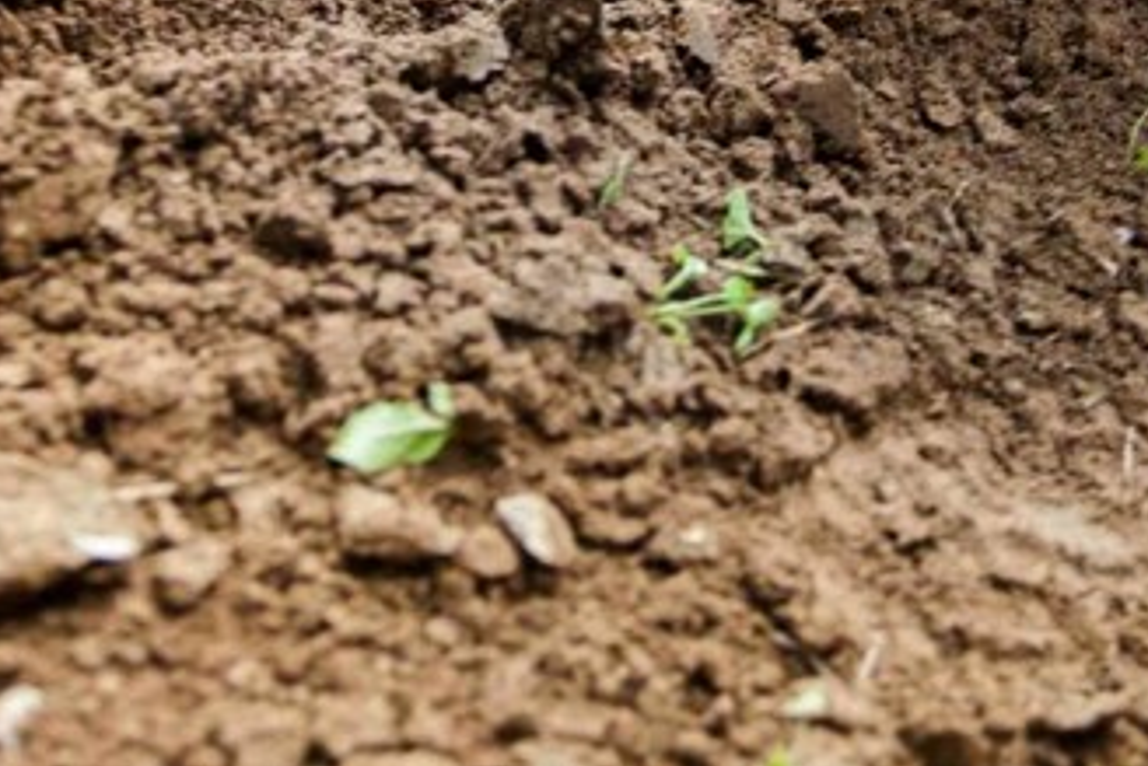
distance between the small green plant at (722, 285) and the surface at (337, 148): 13.6 cm
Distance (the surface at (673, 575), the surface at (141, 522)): 16.1 cm
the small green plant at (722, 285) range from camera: 79.0 cm
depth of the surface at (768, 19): 88.6 cm
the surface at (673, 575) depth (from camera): 72.0 cm
